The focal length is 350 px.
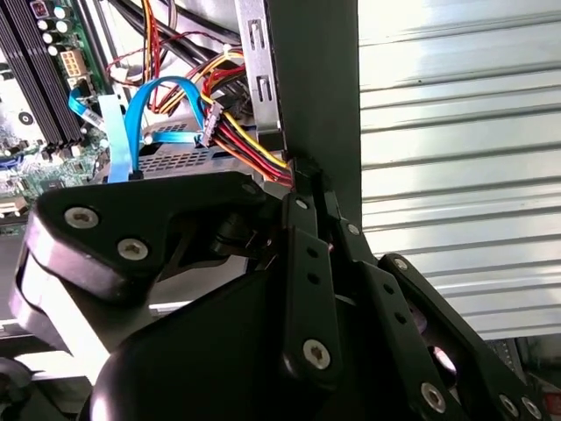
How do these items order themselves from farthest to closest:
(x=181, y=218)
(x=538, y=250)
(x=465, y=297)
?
(x=465, y=297) > (x=538, y=250) > (x=181, y=218)

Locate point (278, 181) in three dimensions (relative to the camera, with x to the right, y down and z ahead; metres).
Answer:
(-0.001, -0.013, 0.166)

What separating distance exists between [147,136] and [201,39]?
99 mm

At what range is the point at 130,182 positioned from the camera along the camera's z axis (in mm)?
88

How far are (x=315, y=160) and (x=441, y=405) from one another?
4.77 inches

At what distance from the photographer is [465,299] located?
464 millimetres

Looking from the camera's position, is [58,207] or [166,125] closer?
[58,207]

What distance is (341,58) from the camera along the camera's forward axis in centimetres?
14.7

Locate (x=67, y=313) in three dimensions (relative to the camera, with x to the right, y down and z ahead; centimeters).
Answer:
(-4.3, 2.1, 6.9)

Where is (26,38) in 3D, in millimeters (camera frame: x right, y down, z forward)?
(-203, -137, 276)

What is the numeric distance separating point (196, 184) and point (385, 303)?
0.200 feet

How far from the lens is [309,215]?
0.117 m

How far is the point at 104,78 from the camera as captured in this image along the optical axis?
305 mm

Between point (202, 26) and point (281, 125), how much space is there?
179 mm

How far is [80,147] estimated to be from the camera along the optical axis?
312 millimetres

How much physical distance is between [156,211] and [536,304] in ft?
1.843

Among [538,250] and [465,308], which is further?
[465,308]

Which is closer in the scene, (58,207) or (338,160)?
(58,207)

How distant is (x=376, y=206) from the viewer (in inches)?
15.49

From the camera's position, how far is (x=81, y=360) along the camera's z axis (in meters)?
0.068

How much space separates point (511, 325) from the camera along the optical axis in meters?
0.492

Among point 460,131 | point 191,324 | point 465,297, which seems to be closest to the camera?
point 191,324

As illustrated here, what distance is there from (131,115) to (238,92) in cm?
12.4
